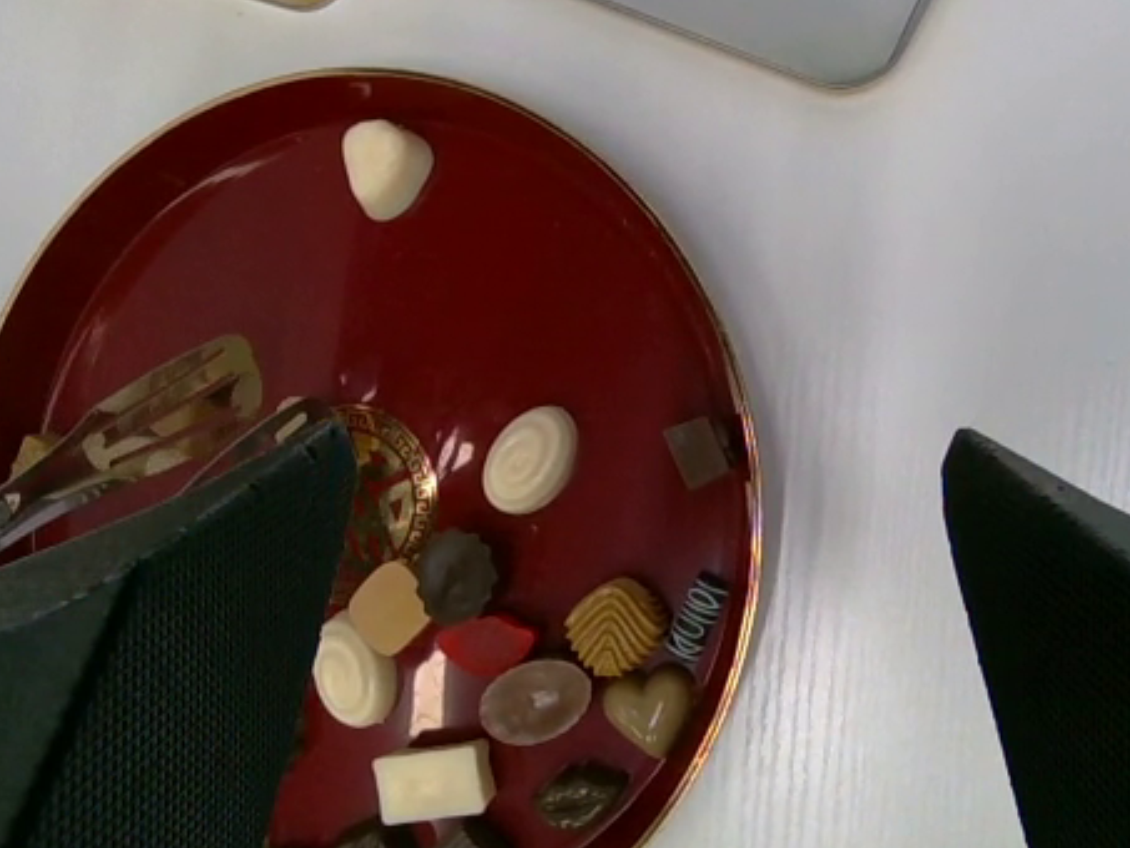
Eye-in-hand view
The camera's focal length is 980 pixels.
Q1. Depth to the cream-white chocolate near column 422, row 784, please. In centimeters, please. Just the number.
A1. 31.2

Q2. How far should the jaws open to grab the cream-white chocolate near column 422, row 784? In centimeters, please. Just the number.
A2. 2.2

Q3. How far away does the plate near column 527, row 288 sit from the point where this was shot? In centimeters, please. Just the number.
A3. 33.7

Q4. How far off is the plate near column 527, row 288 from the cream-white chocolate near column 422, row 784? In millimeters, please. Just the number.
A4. 165

